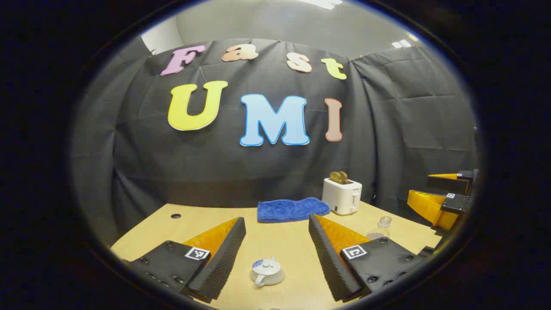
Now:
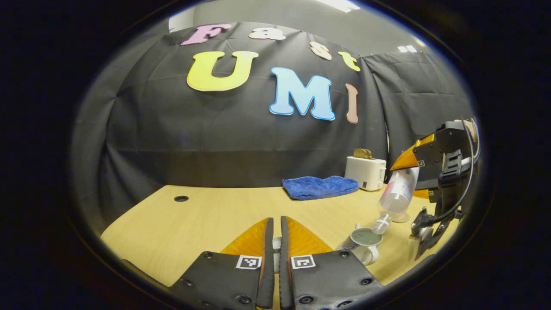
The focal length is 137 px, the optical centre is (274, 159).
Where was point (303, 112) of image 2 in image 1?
[273, 140]
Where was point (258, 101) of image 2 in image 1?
[231, 133]
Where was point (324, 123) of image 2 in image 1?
[297, 148]
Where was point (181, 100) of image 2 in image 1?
[167, 137]
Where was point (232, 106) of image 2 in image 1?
[208, 141]
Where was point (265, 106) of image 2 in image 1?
[237, 138]
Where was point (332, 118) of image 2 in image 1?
[306, 142]
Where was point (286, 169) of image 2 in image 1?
[261, 193]
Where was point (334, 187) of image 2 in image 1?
[302, 211]
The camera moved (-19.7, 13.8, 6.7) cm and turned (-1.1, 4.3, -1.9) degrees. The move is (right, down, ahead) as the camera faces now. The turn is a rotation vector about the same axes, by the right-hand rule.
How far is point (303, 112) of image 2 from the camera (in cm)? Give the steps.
In image 1: (273, 140)
Lens distortion: too large to triangulate
Depth by eye ~ 64.0 cm
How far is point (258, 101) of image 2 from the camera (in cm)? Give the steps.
In image 1: (231, 133)
Lens distortion: too large to triangulate
Depth by eye ~ 57.6 cm
